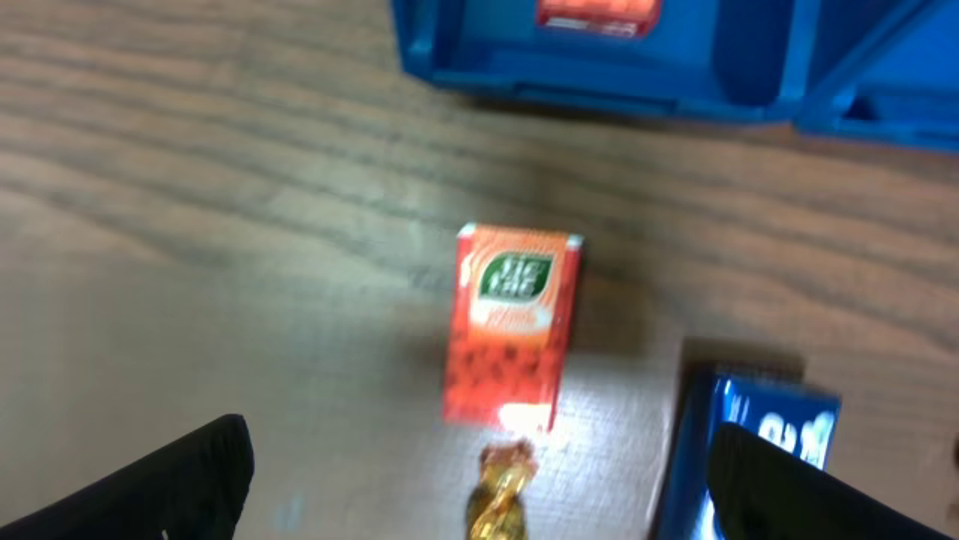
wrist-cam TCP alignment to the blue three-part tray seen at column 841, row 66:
3 inches to the right and 3 inches up
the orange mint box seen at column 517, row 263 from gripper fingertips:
3 inches
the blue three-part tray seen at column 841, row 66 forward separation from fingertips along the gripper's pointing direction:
2 inches
